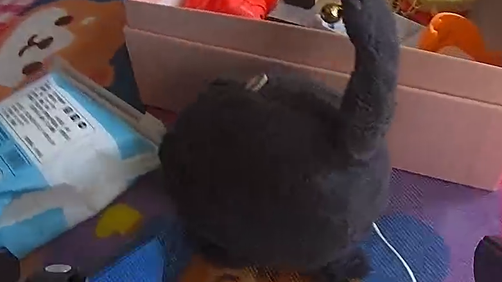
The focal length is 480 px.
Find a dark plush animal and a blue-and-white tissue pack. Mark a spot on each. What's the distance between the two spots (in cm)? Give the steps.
Dark plush animal: pixel (276, 173), depth ≈ 15.0 cm
Blue-and-white tissue pack: pixel (61, 147), depth ≈ 18.5 cm
Offset in the image plane ≈ 9.7 cm
Depth offset = 18.5 - 15.0 = 3.5 cm
Total distance = sqrt(offset in the image plane^2 + depth offset^2) = sqrt(9.7^2 + 3.5^2) = 10.3 cm
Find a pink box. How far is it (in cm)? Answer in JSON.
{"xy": [458, 121], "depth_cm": 19.9}
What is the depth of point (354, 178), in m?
0.149
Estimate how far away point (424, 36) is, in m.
0.245
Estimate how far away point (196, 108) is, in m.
0.166
